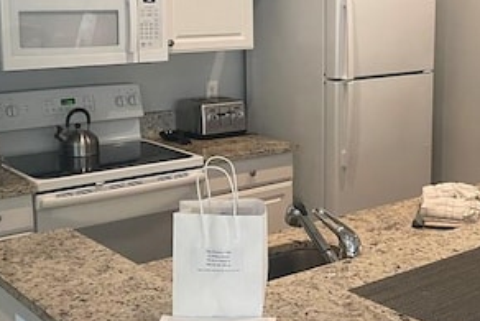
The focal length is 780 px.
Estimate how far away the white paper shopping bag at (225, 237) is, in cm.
139.6
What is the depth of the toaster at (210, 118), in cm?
393.0
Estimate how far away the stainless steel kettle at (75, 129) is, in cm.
327.3
